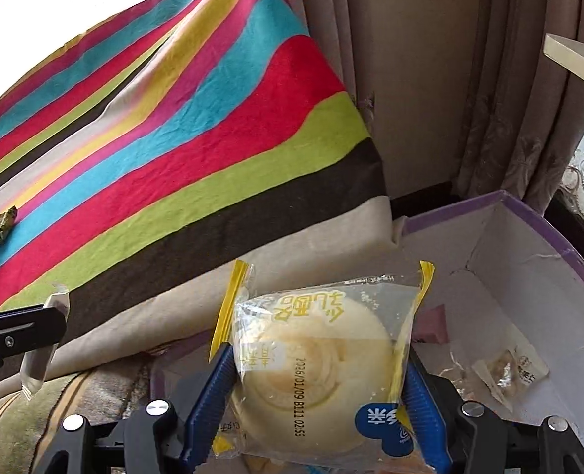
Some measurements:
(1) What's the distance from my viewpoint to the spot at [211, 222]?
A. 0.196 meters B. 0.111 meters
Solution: A
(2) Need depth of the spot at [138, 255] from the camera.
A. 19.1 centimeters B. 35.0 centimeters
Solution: A
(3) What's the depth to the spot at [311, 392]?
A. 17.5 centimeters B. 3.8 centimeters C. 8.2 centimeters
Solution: C
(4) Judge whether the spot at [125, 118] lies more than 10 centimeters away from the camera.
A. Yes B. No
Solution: A
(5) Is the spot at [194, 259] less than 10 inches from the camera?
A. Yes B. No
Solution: A
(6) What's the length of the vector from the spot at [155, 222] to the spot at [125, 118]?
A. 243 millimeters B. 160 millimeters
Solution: A
